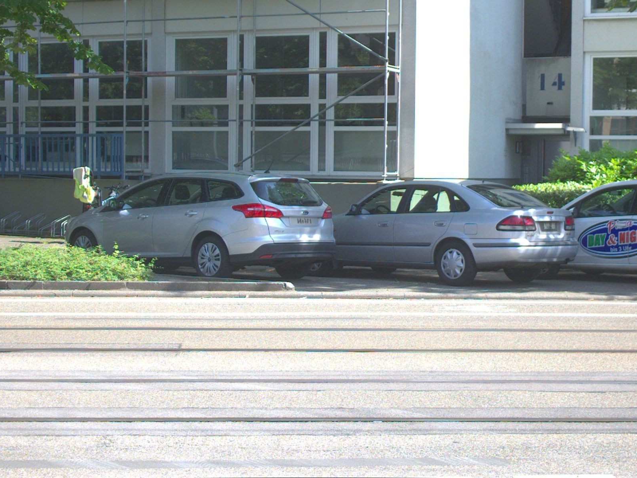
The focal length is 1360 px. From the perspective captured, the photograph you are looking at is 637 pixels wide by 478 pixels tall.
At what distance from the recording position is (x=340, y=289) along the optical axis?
17.5 m

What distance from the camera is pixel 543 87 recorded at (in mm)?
33194

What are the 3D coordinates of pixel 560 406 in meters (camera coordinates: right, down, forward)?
(1.56, 1.08, 8.83)

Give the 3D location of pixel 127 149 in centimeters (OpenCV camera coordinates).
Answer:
(-381, -179, 2723)

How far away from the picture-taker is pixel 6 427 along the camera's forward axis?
26.0 ft

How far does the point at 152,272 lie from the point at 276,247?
1660 millimetres

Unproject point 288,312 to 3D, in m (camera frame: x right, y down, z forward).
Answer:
(-0.32, 0.78, 14.67)

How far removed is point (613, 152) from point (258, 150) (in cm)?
783

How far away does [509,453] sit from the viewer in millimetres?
7431

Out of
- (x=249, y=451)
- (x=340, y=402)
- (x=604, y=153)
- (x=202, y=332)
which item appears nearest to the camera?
(x=249, y=451)

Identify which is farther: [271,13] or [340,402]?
[271,13]

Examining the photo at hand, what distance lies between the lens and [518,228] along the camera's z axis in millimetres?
17707

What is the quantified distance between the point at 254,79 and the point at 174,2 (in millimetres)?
2810

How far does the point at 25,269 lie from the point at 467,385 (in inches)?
340

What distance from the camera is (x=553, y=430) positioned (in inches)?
318

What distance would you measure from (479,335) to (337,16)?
1527cm

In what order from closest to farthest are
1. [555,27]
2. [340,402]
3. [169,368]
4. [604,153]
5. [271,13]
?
[340,402] < [169,368] < [271,13] < [604,153] < [555,27]

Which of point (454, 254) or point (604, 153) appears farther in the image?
point (604, 153)

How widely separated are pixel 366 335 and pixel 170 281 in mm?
5698

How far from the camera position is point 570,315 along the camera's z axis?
14.4 metres

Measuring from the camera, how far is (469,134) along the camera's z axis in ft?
93.9

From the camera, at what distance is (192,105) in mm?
28522

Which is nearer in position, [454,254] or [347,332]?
[347,332]
